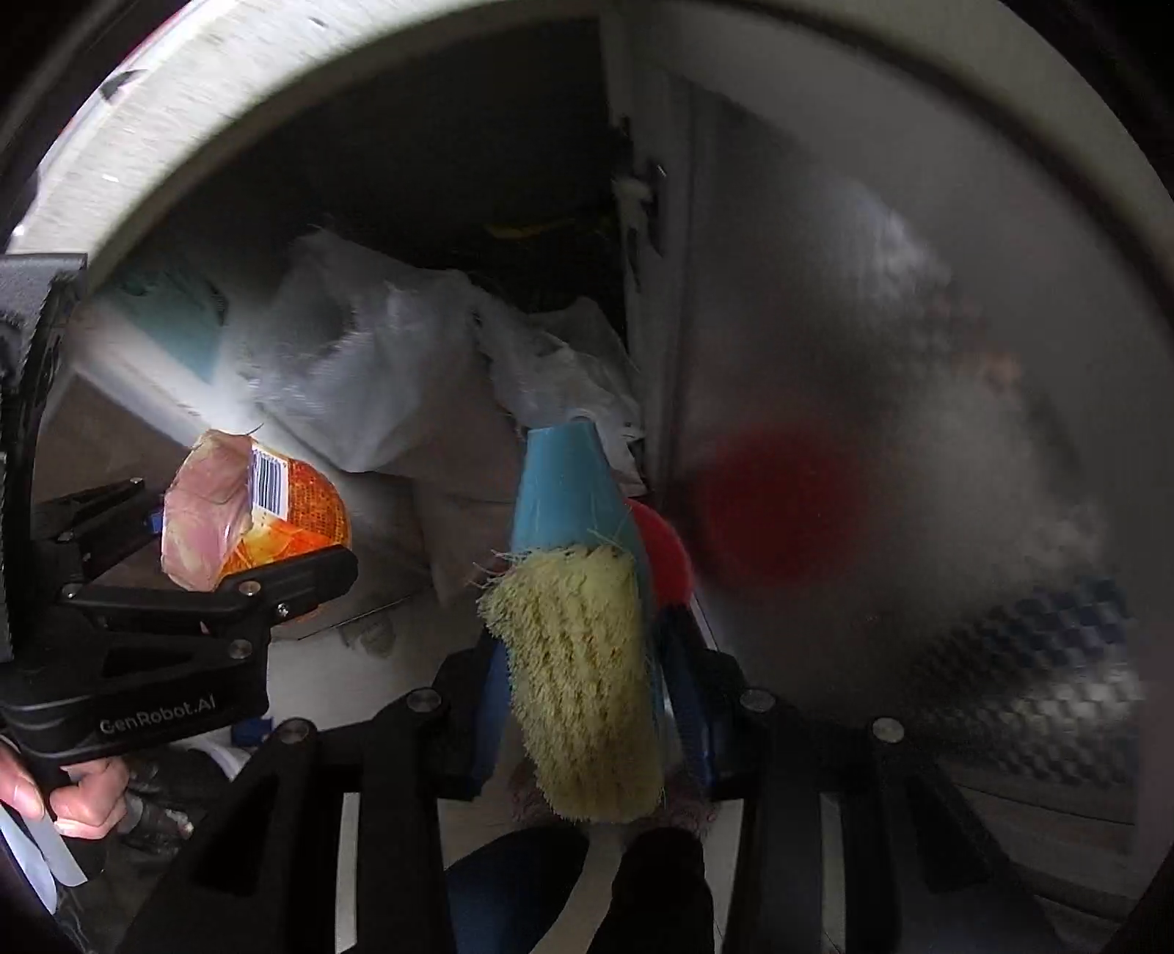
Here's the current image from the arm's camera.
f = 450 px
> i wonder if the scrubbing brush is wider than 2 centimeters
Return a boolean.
true
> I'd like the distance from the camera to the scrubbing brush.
8.6 centimeters
